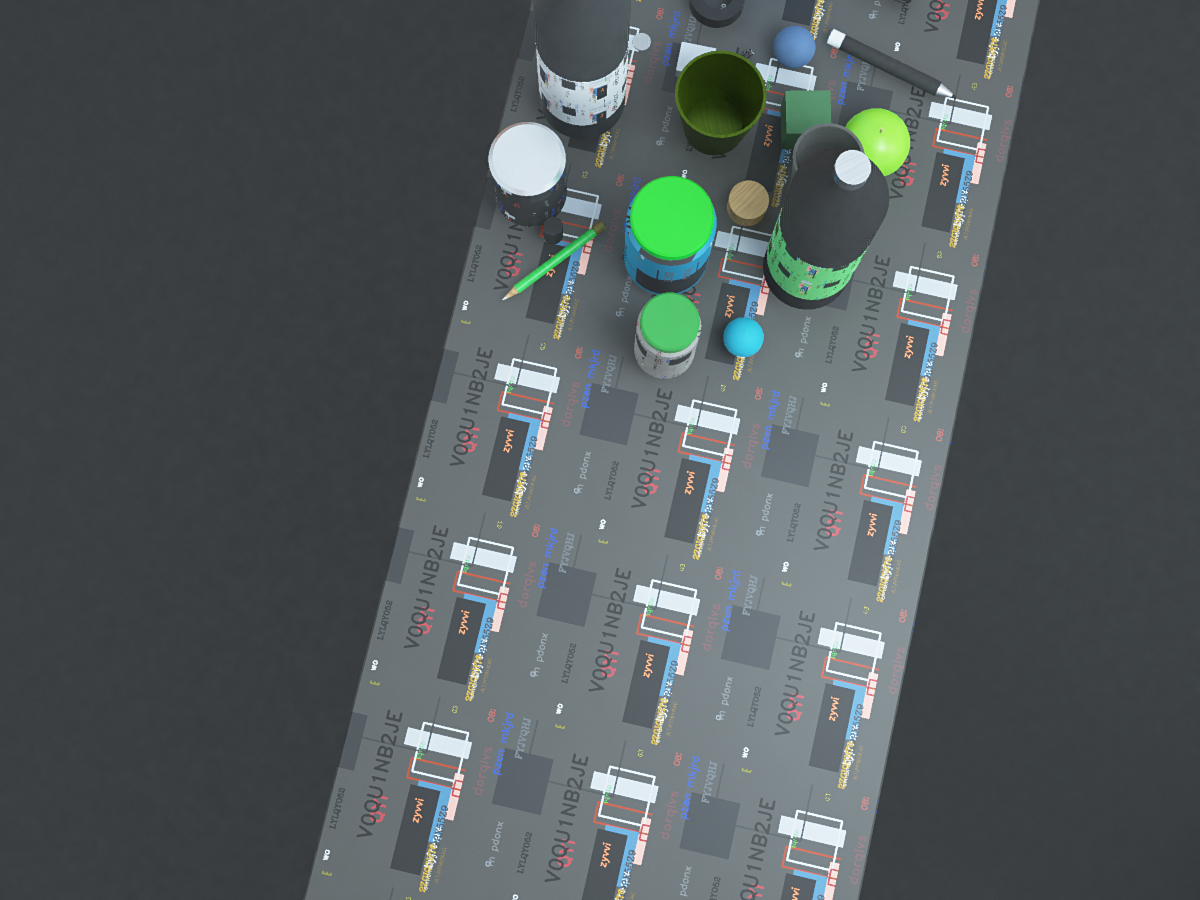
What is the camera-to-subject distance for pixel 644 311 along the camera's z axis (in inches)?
63.66

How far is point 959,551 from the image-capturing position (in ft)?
8.427

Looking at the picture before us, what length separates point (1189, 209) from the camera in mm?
2659

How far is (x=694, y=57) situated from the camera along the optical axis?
1.770 metres

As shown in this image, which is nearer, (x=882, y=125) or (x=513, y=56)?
(x=882, y=125)

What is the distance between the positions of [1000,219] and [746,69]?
1.060m

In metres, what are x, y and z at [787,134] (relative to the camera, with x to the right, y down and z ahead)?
(0.187, -0.315, 1.731)

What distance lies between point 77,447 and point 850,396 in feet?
4.391

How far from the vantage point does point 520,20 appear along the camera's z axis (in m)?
2.701

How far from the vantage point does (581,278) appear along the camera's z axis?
1749 millimetres

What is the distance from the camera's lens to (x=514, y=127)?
1.659 metres

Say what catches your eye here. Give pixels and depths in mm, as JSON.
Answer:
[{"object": "bottle", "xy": [825, 227], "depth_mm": 1503}, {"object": "ball", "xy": [743, 337], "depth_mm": 1700}]

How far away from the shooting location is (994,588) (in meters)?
2.560

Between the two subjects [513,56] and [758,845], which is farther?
[513,56]

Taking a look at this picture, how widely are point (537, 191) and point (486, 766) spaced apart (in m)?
0.554

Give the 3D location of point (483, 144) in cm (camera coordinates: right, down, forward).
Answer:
(-17.9, -47.1, 266.7)

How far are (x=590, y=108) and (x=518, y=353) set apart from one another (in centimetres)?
25.2

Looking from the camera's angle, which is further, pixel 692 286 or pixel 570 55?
pixel 692 286
